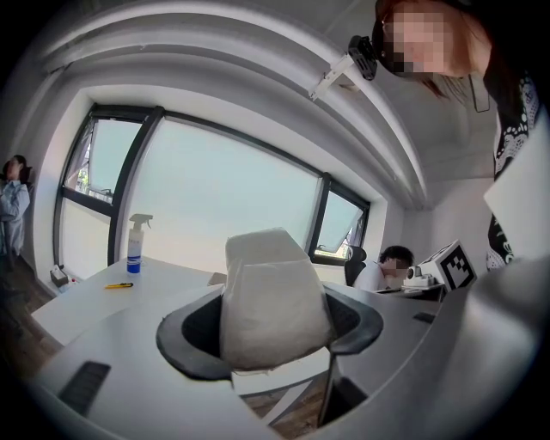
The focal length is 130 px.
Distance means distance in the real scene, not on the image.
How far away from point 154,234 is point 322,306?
117.3 centimetres

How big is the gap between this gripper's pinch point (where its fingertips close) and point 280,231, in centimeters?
4.4

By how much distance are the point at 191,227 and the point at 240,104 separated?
0.92m

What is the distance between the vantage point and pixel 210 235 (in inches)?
37.48

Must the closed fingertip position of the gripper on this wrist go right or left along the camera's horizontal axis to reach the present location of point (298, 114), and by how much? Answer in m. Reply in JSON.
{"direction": "right", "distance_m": 0.178}

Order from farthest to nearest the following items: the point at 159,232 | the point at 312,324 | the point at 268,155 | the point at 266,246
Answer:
1. the point at 268,155
2. the point at 159,232
3. the point at 266,246
4. the point at 312,324

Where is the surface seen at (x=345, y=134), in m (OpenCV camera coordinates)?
(0.609, -0.733, 0.903)

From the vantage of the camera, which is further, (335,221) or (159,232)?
(335,221)

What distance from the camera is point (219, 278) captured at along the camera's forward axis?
20.43 inches

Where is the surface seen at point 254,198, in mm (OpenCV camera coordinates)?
(-159, -181, 1078)

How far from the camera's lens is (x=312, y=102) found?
706mm

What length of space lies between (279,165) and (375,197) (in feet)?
4.15

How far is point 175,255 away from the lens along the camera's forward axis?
84.6 cm

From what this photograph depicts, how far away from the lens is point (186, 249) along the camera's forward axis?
2.884ft

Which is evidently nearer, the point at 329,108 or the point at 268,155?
the point at 329,108

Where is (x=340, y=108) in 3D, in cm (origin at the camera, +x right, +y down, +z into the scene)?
(45.6, -75.9, 65.8)

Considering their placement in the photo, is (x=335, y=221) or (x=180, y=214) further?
(x=335, y=221)

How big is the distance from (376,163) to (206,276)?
1.75m

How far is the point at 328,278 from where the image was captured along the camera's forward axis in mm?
1420

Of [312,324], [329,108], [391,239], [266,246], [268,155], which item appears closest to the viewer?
[312,324]

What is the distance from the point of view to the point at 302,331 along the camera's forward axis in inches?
2.72

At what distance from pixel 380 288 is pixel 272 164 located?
1385mm

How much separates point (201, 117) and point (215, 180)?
0.54m

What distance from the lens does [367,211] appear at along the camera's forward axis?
156.2 cm

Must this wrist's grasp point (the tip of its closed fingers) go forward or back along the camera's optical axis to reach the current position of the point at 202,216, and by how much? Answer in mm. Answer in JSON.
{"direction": "forward", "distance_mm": 812}

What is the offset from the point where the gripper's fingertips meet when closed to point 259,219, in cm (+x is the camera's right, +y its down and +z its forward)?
(-13.2, -5.9, 98.9)

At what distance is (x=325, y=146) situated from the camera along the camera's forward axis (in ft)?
2.93
